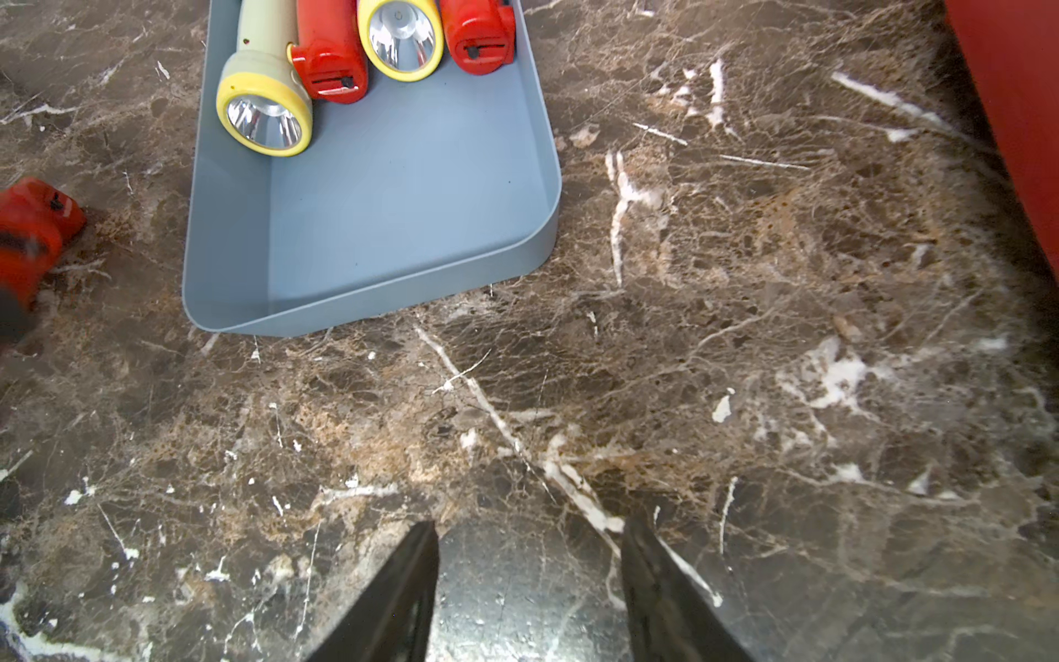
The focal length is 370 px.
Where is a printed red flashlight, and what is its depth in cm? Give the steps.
Pixel: (329, 58)
Opposite edges: (288, 51), (364, 51)
Apparent size = 364 - 288 = 76 px
Actual size ≈ 4.3 cm
Distance = focal length * actual size / apparent size = 370 * 4.3 / 76 = 20.9 cm
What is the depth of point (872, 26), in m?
0.19
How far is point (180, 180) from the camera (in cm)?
26.0
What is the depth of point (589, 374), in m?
0.17
